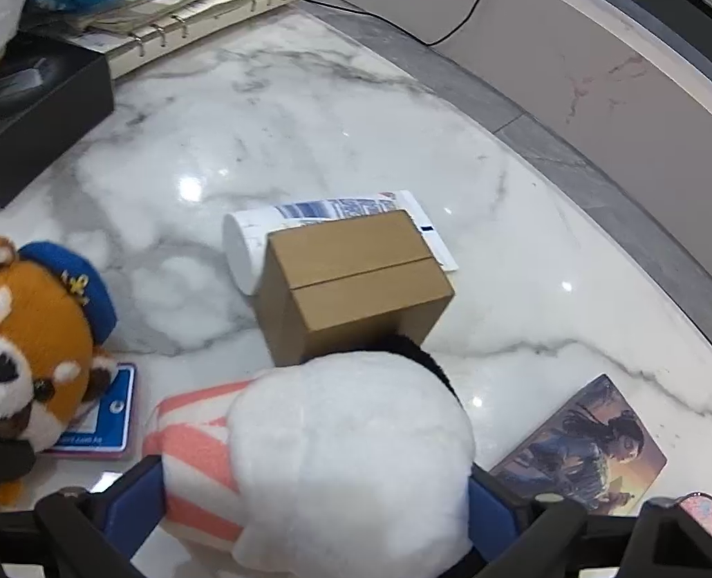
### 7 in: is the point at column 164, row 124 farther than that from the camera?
yes

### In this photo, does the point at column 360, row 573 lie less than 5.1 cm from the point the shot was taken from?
no

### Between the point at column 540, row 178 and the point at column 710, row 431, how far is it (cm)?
around 20.0 cm

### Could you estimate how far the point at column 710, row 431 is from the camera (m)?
around 0.257 m

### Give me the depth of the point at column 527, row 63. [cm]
around 106.8 cm

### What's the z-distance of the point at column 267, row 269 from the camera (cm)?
around 19.4 cm

